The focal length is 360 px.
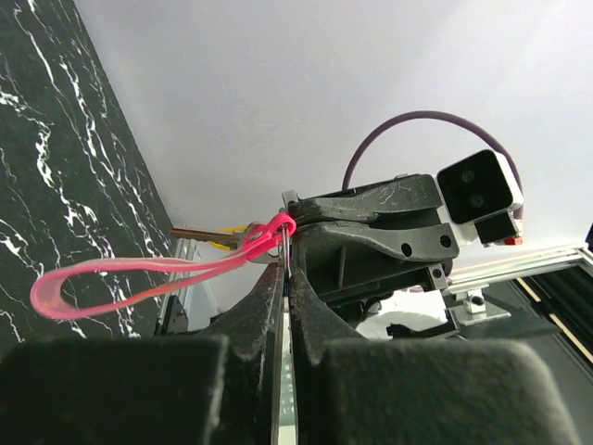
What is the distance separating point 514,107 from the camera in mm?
659

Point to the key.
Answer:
[199,237]

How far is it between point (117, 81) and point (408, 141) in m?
0.505

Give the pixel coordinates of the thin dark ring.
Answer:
[285,245]

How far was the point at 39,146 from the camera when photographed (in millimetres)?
341

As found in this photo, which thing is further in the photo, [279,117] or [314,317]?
[279,117]

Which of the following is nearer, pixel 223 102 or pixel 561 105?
pixel 223 102

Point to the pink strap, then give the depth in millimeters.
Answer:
[103, 279], 405 millimeters

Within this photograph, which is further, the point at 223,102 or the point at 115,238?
the point at 223,102

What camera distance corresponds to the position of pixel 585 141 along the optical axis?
28.30 inches

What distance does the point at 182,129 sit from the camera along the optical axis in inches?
24.23

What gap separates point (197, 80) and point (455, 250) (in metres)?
0.500

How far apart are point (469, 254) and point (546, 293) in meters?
2.498

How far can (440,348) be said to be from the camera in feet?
0.109

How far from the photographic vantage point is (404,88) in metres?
0.620

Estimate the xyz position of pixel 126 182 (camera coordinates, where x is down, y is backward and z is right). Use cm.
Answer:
(-6.1, -51.9, -23.4)

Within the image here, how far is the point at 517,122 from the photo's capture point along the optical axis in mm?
678

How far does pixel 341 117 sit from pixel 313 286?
0.493m

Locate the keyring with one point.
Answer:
(199,271)

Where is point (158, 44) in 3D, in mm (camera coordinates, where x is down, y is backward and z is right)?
(-272, -541, -197)

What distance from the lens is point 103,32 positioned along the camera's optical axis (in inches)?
20.37
